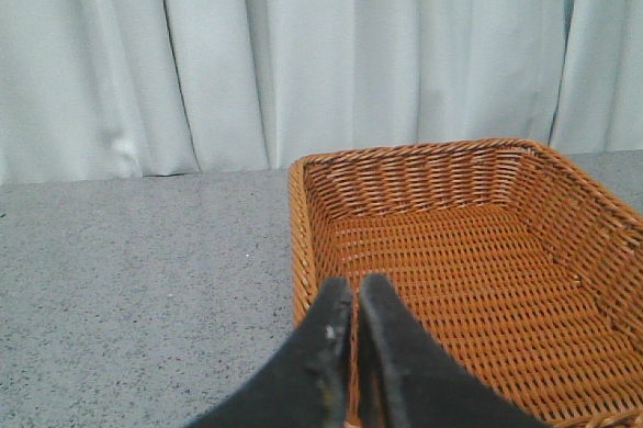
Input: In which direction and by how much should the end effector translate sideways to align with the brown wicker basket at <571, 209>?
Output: Right 178 mm.
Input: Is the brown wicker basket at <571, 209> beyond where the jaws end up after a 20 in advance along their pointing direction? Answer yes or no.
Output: No.
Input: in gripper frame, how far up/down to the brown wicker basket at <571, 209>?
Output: Down 95 mm.
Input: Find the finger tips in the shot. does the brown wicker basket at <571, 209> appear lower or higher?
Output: Higher.
